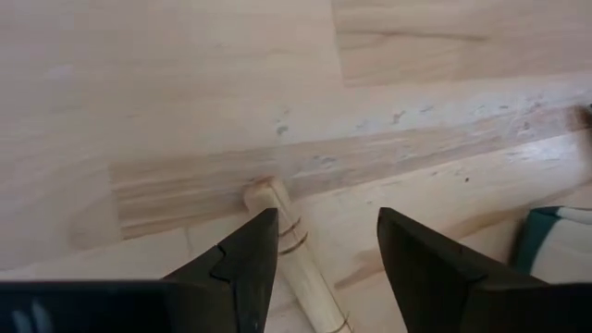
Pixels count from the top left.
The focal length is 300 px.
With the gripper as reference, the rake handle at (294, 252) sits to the left.
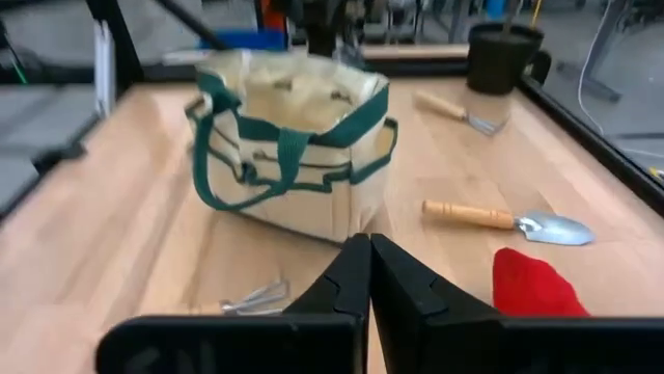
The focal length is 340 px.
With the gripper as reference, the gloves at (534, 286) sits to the right.
